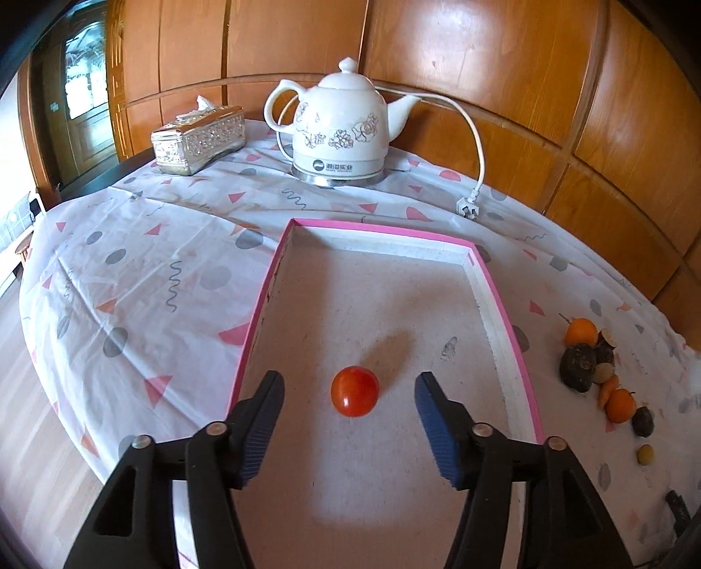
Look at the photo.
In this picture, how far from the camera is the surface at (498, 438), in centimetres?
Roughly 6.4 centimetres from the viewpoint.

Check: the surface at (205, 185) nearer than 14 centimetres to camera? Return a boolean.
false

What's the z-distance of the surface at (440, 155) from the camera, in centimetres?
Estimated at 40.5 centimetres.

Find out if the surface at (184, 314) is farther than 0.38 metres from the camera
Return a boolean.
false

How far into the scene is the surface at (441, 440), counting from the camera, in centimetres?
Depth: 7.4 centimetres.

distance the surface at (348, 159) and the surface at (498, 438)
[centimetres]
About 36.3 centimetres.

